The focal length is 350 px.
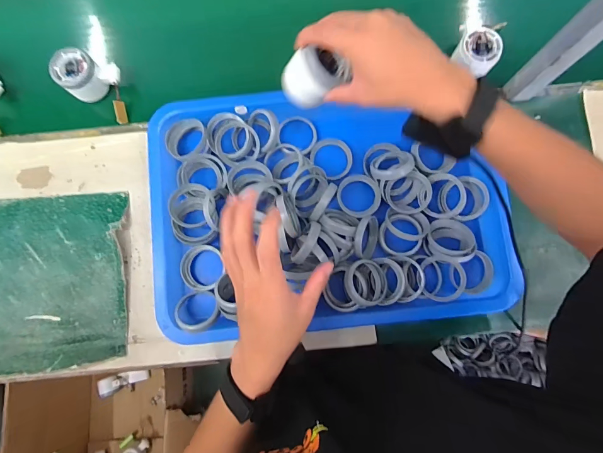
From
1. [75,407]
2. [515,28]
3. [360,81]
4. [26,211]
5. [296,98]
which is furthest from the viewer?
[75,407]

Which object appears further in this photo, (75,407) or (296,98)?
(75,407)

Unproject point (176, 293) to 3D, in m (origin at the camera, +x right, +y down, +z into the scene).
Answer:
(-0.166, 0.089, 0.468)

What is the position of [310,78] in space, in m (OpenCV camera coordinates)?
(0.010, -0.154, 0.365)

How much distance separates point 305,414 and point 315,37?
1.242 ft

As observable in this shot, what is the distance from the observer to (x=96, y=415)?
1147 millimetres

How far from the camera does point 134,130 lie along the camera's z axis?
1.746ft

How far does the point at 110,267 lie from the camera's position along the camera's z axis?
49.5cm

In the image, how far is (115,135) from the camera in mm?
529

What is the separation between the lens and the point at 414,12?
885mm

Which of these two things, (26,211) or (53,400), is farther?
(53,400)

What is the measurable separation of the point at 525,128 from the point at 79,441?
56.94 inches

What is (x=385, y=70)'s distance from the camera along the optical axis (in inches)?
12.10

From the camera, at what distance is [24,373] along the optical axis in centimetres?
48.1

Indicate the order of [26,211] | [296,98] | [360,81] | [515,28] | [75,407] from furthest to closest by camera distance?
[75,407] > [515,28] > [26,211] > [296,98] > [360,81]

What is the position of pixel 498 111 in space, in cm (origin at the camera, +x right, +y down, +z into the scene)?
(16.8, -9.8, 29.6)

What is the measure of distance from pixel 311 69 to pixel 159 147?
0.800 feet

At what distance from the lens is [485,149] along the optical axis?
30.9cm

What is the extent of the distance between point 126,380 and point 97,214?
0.882m

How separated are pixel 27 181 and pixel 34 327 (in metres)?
0.208

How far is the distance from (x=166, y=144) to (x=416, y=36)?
13.49 inches

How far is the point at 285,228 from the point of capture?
0.440 meters

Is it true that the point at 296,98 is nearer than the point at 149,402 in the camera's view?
Yes
